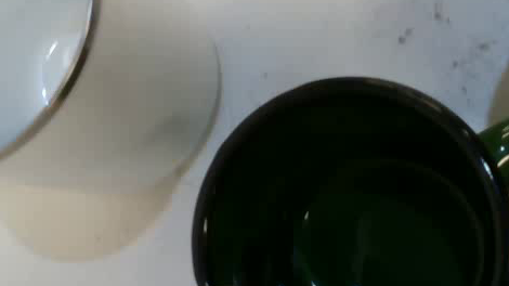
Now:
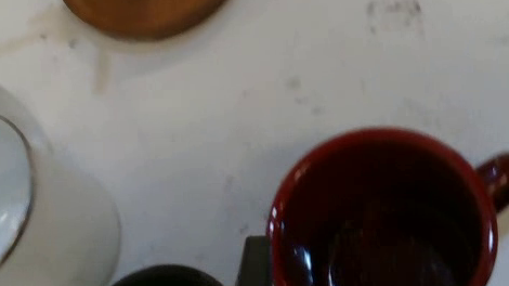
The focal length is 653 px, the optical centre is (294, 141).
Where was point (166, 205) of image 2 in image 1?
[284, 18]
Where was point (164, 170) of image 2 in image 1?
out of view
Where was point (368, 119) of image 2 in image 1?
out of view
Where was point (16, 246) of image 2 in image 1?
[83, 60]
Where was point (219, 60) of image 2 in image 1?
out of view
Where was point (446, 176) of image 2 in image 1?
out of view
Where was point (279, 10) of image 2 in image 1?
out of view
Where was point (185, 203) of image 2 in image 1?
[314, 13]
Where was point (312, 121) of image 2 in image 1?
out of view
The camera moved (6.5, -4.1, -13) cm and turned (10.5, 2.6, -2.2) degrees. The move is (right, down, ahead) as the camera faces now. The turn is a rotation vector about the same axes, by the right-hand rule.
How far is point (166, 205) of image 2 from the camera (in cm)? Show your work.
Same point in image 1: (284, 18)
Lens distortion: small
Without the rotation = (284, 18) rotated by (-10.5, -2.6, 2.2) degrees = (257, 138)
Parallax in x = 257 - 166 = 91 px
Pixels from centre = 257 - 294 = -37 px
Depth = (focal length * move right - pixels from centre * move ahead) / parallax = (653 * 6.5 - (-37) * (-13)) / 91 = (4244.5 - 481) / 91 = 3763.5 / 91 = 41.4 cm
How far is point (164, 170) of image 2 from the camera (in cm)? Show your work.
Same point in image 1: out of view, so can't triangulate
Depth by eye: about 42.1 cm
